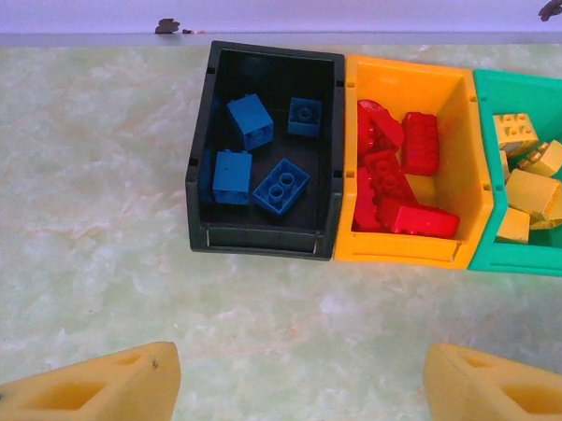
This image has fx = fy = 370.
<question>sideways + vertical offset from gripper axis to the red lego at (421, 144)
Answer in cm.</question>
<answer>11.8 centimeters to the right, 3.7 centimeters down.</answer>
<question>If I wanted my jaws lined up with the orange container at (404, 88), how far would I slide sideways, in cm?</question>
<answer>9.6 centimeters to the right.</answer>
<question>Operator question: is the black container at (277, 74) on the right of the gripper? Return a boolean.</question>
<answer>False</answer>
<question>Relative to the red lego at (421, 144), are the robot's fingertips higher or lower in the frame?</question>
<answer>Lower.</answer>
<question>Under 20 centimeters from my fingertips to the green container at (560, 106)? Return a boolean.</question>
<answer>False</answer>
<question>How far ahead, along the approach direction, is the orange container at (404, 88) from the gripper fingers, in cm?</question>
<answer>About 30.4 centimeters.</answer>
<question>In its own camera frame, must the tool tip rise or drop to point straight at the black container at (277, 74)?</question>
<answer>Up.</answer>
